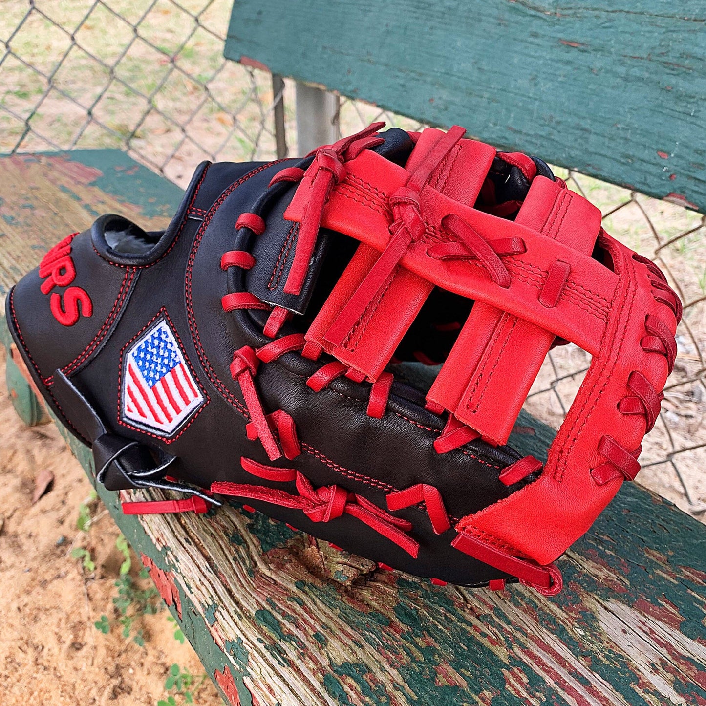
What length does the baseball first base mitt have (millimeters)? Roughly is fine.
roughly 301 mm
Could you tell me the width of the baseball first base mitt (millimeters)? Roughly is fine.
roughly 195 mm
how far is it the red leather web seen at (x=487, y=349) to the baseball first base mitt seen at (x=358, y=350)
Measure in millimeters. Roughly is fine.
roughly 56 mm
